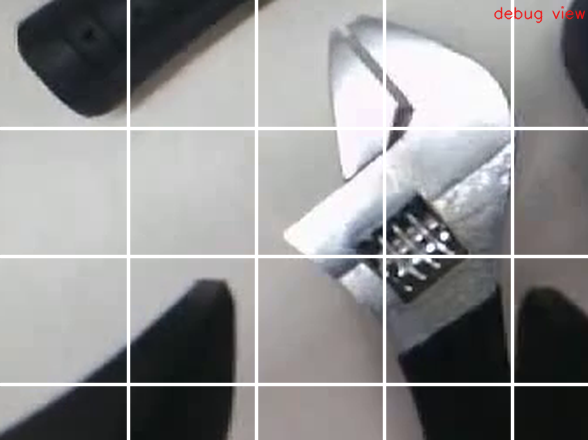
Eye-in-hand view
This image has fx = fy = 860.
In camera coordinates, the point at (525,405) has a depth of 11.1 centimeters.
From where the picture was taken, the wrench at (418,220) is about 16.8 centimeters away.
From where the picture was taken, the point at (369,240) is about 17.0 centimeters away.
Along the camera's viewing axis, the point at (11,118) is 18.3 centimeters out.
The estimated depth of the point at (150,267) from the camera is 18.2 centimeters.
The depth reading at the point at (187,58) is 17.8 centimeters.
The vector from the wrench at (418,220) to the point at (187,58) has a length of 5.8 centimeters.
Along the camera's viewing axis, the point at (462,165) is 16.6 centimeters out.
